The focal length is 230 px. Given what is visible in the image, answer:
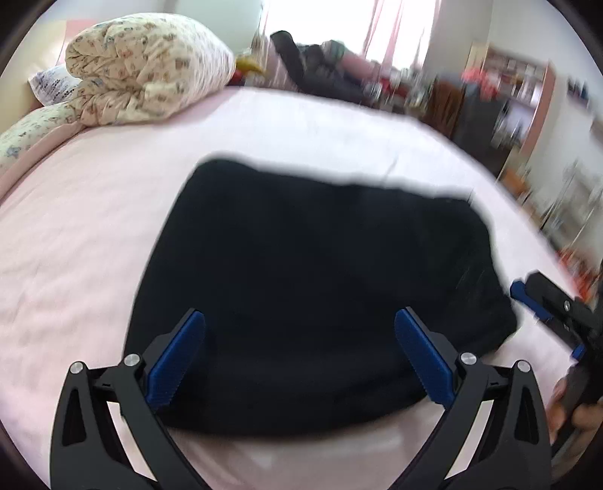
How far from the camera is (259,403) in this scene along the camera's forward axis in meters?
0.097

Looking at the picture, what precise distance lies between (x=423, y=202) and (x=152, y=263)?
260mm

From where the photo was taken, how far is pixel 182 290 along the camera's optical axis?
0.436ft

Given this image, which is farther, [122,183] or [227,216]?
[122,183]

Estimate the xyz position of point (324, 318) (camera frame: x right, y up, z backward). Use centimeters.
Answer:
(1.5, -4.5, -13.9)

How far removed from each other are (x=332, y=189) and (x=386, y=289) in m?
0.116

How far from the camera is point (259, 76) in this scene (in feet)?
5.313

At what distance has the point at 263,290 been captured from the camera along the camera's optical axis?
14.3cm

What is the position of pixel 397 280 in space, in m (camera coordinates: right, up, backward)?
(0.075, -0.027, -0.167)

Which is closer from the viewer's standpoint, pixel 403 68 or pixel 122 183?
pixel 122 183

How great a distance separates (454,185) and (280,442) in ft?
2.110

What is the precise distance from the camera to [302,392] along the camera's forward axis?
0.337ft

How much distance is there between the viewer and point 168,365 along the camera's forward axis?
67mm

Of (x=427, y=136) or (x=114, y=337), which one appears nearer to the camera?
(x=114, y=337)

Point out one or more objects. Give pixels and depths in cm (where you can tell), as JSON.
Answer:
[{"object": "black pants", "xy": [313, 271], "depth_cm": 16.0}, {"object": "flowered quilt", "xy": [147, 64]}]

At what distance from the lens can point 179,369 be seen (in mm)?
76

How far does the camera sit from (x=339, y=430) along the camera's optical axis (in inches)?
4.36

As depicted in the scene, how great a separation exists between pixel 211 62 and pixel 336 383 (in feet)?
2.627
